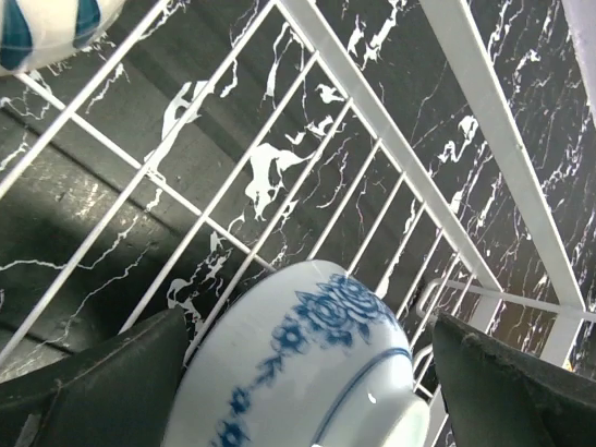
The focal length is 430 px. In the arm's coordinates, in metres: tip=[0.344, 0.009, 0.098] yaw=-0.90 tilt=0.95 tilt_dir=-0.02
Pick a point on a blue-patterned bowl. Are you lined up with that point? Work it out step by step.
Blue-patterned bowl: pixel (19, 35)
Going straight down, the gripper lands at: (307, 318)
Offset right in the image ~ -0.075 m
Offset up in the image ~ 0.079 m
Image right, in the arm's axes = (cos(yaw), sin(yaw)) = (cos(-0.90), sin(-0.90)) = (0.622, -0.783)
Image up, in the arm's axes = (-sin(yaw), cos(yaw)) = (0.783, 0.622)
Move = offset right * image right + offset up * image up = -0.075 * (0.622, -0.783) + 0.079 * (0.783, 0.622) = (0.015, 0.108) m
Goal = tip + move = (0.344, 0.009) + (0.015, 0.108) = (0.359, 0.117) m
Length of the move = sqrt(0.015**2 + 0.108**2) = 0.109 m
Lined up (within 0.02 m)? 0.109 >= 0.02, so no
